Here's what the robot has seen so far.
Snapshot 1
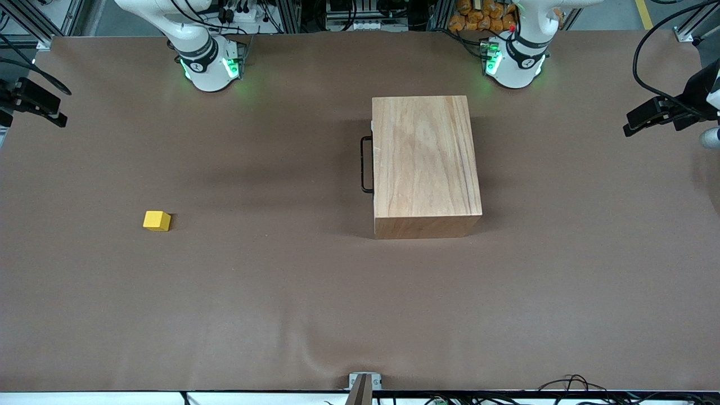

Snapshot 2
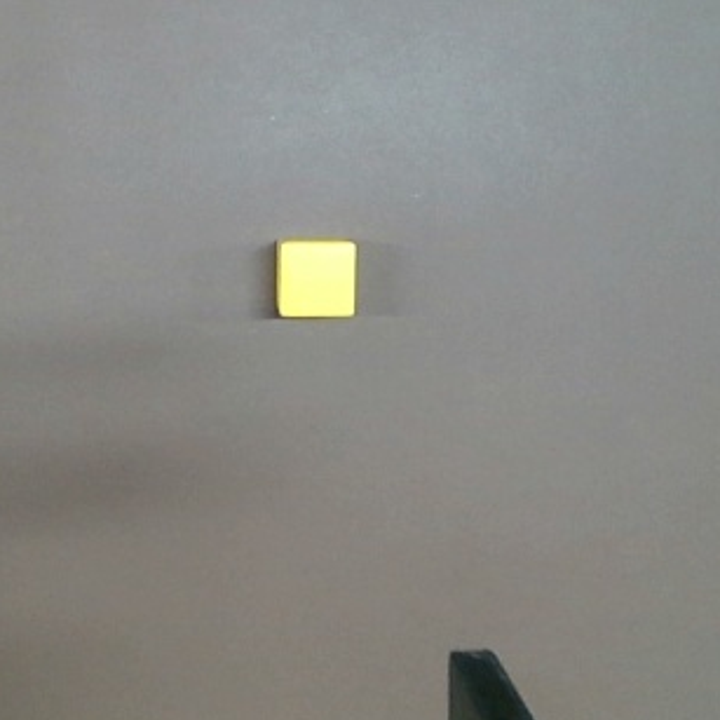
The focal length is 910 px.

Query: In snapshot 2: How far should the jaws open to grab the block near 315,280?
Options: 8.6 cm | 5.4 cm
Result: 5.4 cm
